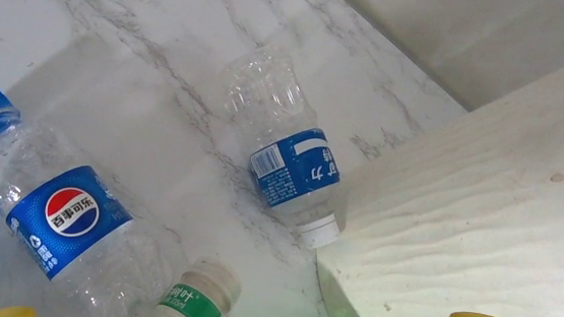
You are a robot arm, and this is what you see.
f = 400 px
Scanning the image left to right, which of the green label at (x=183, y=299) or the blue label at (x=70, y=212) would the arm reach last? the green label
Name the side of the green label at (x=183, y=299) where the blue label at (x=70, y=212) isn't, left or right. right
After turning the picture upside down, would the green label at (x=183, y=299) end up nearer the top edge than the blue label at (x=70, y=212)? yes
